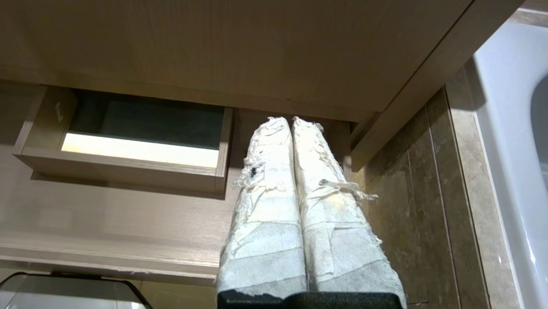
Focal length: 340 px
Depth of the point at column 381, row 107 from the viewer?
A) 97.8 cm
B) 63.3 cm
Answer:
B)
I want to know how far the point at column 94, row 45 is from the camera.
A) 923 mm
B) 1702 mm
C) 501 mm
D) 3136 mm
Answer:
C)
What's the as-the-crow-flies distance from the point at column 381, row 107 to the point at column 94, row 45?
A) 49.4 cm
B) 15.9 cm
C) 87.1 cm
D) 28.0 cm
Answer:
A)
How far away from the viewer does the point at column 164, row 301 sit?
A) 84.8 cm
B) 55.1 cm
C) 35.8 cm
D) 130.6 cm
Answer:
A)
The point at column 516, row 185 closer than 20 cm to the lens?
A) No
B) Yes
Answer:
A)
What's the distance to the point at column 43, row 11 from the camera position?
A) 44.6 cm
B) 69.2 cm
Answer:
A)
